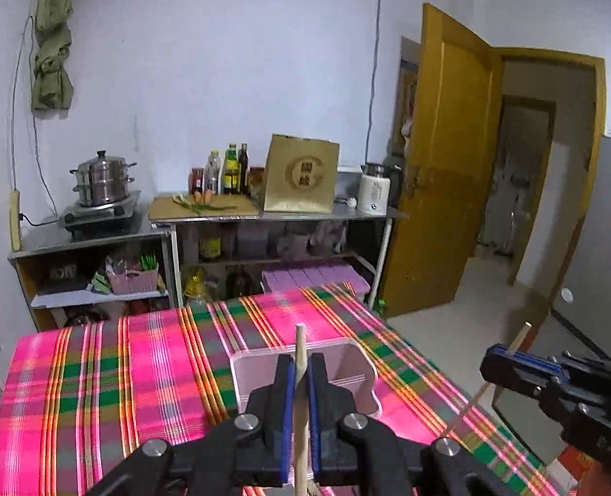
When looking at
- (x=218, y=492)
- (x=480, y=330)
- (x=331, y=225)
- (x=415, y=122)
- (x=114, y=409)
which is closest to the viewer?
(x=218, y=492)

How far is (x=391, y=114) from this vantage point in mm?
1683

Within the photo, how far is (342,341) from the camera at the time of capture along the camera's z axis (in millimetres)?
334

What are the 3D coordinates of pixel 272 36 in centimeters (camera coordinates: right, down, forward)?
(-16.1, -111.8, 126.7)

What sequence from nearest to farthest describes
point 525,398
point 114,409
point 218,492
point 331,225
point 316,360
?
point 218,492, point 316,360, point 114,409, point 525,398, point 331,225

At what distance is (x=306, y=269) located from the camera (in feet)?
5.30

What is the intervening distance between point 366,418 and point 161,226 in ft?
3.65

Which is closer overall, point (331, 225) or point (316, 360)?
point (316, 360)

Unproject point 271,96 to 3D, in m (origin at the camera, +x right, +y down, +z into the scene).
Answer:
(-0.170, -0.797, 1.406)

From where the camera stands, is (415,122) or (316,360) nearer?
(316,360)

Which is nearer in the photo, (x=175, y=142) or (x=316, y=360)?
(x=316, y=360)

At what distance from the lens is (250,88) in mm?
1351

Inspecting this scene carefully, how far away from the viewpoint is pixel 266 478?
59mm

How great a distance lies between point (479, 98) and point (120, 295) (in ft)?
7.12

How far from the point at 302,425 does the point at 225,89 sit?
1.54 m

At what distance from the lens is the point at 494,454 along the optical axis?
29.8 centimetres

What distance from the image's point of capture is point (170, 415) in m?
0.33

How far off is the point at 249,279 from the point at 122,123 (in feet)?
3.59

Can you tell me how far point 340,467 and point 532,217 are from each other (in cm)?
323.5

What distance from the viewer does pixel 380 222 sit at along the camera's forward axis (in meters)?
1.52

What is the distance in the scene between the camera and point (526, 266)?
246.0cm

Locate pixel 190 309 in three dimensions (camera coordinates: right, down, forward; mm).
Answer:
(-236, 123, 573)

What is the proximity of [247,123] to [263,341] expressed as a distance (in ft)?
4.05
